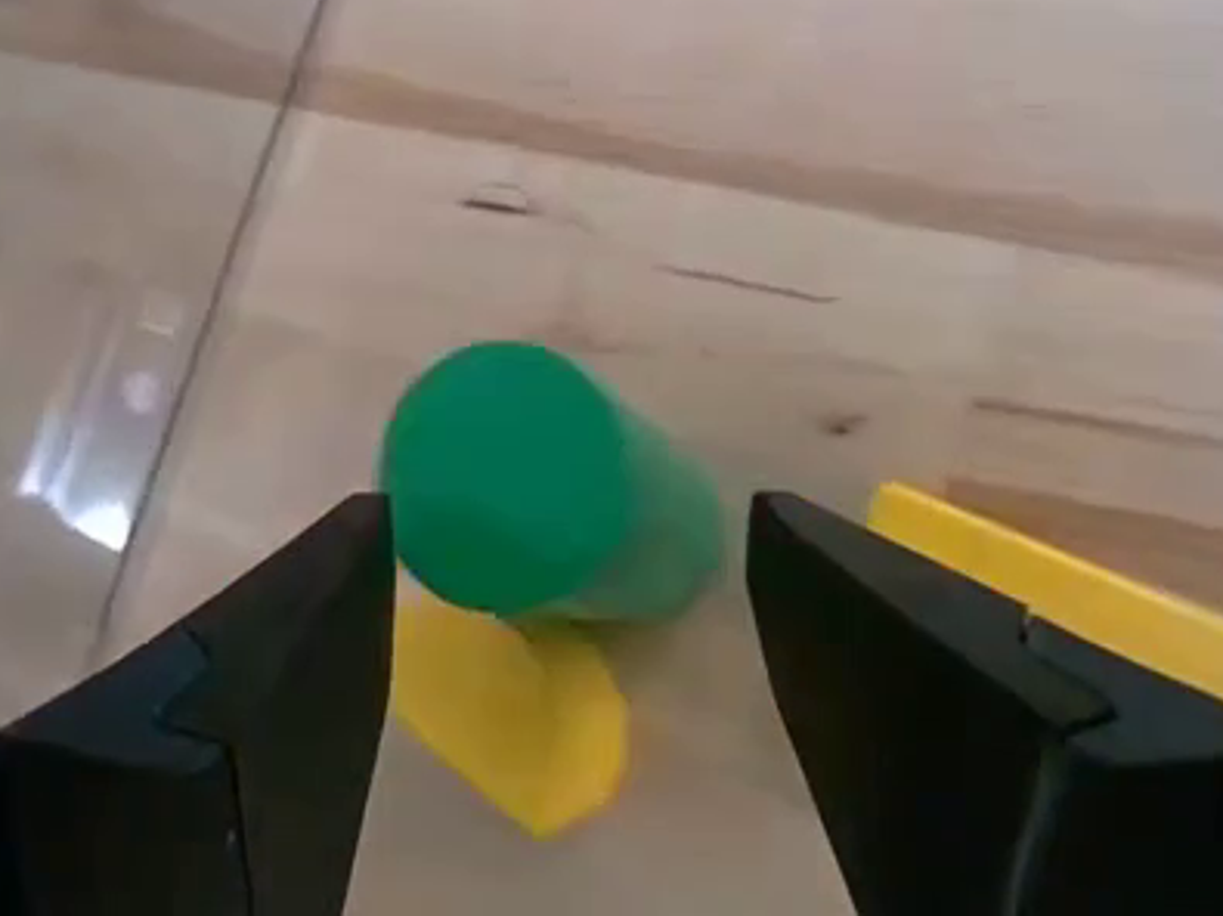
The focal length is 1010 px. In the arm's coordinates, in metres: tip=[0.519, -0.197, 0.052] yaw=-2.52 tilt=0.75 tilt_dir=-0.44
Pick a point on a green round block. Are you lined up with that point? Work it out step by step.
Green round block: pixel (549, 484)
Spot straight below the gripper: (582, 530)
Gap right in the image ~ -0.003 m
Gap up in the image ~ 0.005 m
Image right, in the arm's axes = (cos(yaw), sin(yaw)) = (cos(-2.52), sin(-2.52)) = (-0.813, -0.582)
Image up, in the arm's axes = (-sin(yaw), cos(yaw)) = (0.582, -0.813)
Move = gap right * image right + gap up * image up = -0.003 * (-0.813, -0.582) + 0.005 * (0.582, -0.813) = (0.005, -0.002) m
New position = tip + move = (0.519, -0.197) + (0.005, -0.002) = (0.524, -0.199) m
Distance to move = sqrt(0.005**2 + (-0.002)**2) = 0.005 m
Lined up (within 0.02 m)? 0.005 < 0.02, so yes
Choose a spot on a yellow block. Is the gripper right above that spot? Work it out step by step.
Yellow block: pixel (503, 713)
Spot straight below the gripper: (582, 530)
Gap right in the image ~ -0.030 m
Gap up in the image ~ -0.021 m
Image right, in the arm's axes = (cos(yaw), sin(yaw)) = (cos(-2.52), sin(-2.52)) = (-0.813, -0.582)
Image up, in the arm's axes = (-sin(yaw), cos(yaw)) = (0.582, -0.813)
Move = gap right * image right + gap up * image up = -0.030 * (-0.813, -0.582) + (-0.021) * (0.582, -0.813) = (0.012, 0.035) m
New position = tip + move = (0.519, -0.197) + (0.012, 0.035) = (0.531, -0.162) m
Distance to move = sqrt(0.012**2 + 0.035**2) = 0.037 m
Lined up (within 0.02 m)? 0.037 >= 0.02, so no
